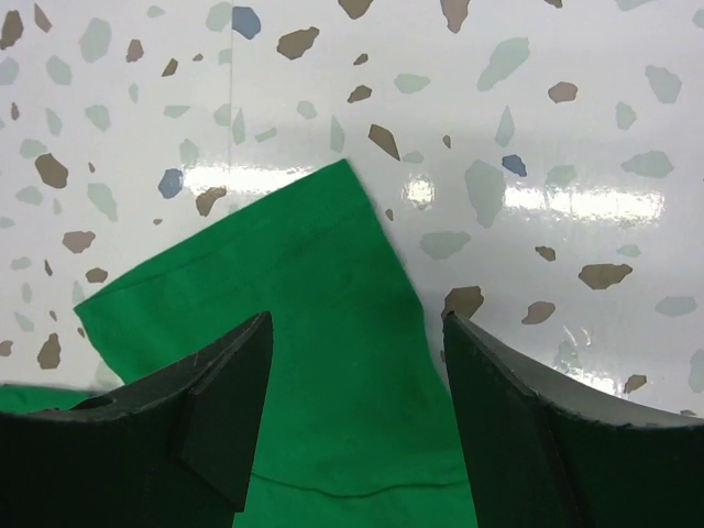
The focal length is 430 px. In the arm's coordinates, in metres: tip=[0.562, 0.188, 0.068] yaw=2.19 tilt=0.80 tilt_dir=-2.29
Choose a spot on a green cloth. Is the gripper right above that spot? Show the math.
Green cloth: at (358, 448)
Where the gripper would land: (380, 300)
Gap right in the image ≈ -0.011 m
Gap up in the image ≈ -0.073 m
Image right, in the arm's axes = (cos(yaw), sin(yaw)) = (cos(2.19), sin(2.19)) = (-0.580, 0.814)
Image up, in the arm's axes = (-sin(yaw), cos(yaw)) = (-0.814, -0.580)
Move = gap right × image right + gap up × image up = -0.011 × (-0.580, 0.814) + (-0.073) × (-0.814, -0.580) = (0.066, 0.033) m
New position = tip + move = (0.562, 0.188) + (0.066, 0.033) = (0.628, 0.221) m
Length of the move = √(0.066² + 0.033²) = 0.074 m
Lined up (within 0.02 m)? 0.074 ≥ 0.02, so no
